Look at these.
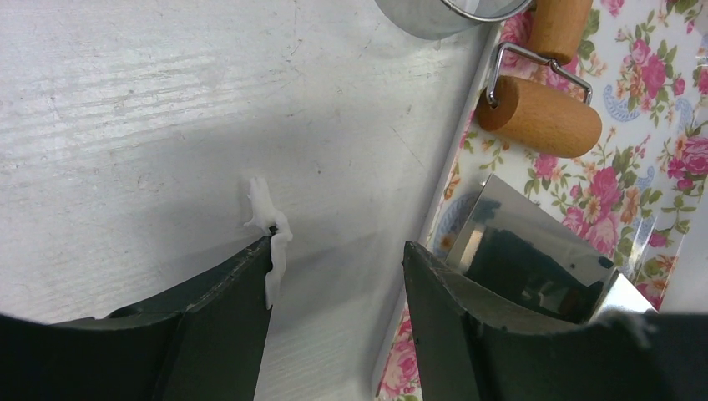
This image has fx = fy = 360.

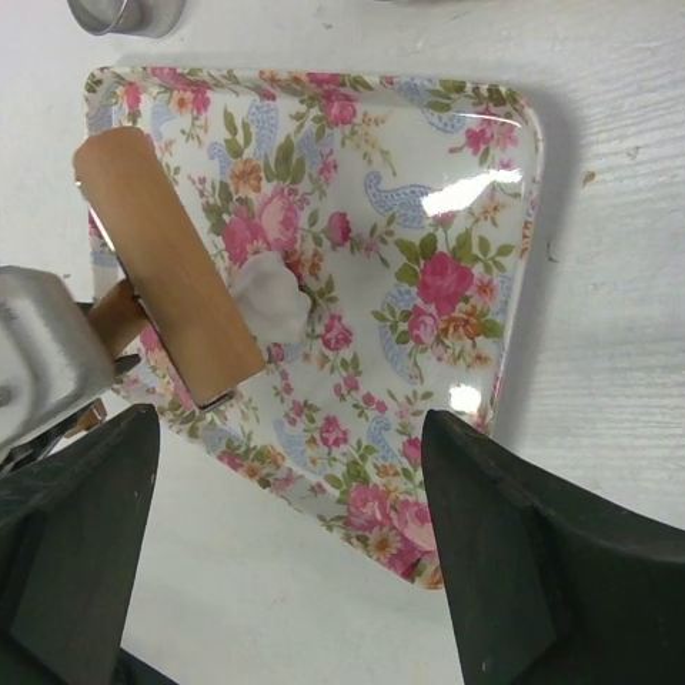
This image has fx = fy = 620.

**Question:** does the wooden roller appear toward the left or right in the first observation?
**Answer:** right

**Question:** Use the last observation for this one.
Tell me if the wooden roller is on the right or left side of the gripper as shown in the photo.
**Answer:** left

